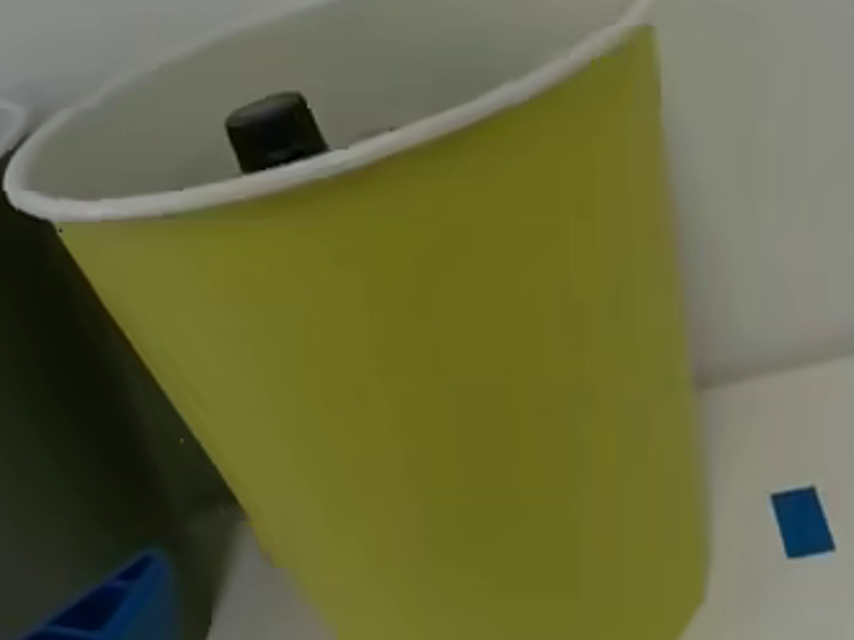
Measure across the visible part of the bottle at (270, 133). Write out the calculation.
True span ~ 3.0 cm
Edges: (233, 149), (314, 116)
Span in pixels = sqrt((314 - 233)**2 + (149 - 116)**2) = 87 px
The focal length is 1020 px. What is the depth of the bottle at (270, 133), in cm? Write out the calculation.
Depth = focal length * true span / span in pixels = 1020 * 3.0 / 87 = 35.2 cm
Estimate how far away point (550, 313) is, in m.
0.278
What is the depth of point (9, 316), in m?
0.332
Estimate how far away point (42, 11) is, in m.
0.389
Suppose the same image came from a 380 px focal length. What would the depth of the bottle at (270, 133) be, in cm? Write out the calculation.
Depth = focal length * true span / span in pixels = 380 * 3.0 / 87 = 13.1 cm
